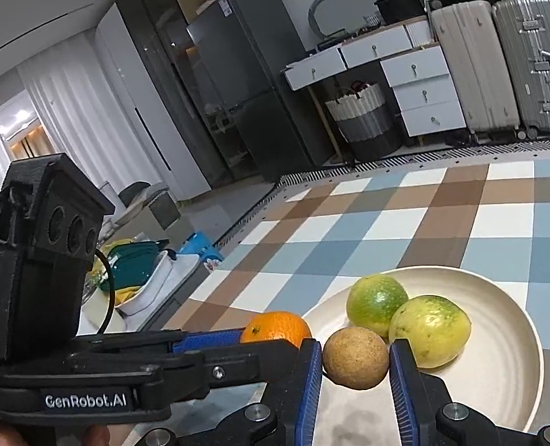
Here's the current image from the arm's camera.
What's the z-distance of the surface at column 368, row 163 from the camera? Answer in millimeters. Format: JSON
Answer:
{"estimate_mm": 2151}
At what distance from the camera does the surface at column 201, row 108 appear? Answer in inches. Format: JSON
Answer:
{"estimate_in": 118.9}
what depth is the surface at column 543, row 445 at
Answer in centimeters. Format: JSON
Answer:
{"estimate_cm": 4.3}
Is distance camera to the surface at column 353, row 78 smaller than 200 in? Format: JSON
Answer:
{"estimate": true}
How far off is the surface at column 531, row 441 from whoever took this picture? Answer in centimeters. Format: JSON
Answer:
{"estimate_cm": 4.9}
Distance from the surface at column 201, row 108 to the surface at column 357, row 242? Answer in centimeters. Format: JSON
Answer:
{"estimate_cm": 296.9}
